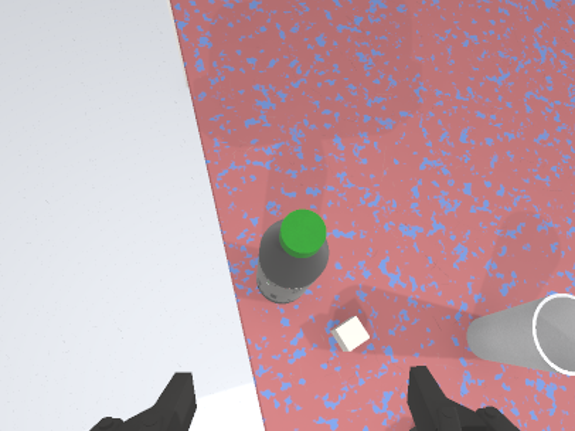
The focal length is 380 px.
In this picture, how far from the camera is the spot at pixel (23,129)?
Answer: around 141.0 centimeters
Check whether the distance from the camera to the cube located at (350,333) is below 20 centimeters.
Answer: no
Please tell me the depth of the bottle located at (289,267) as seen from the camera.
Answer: around 26.6 centimeters
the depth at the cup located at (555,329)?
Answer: around 33.3 centimeters
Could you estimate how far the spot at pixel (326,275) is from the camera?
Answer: around 40.4 centimeters
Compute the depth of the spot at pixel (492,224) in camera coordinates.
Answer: around 44.6 centimeters
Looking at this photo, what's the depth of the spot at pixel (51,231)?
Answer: around 129.5 centimeters
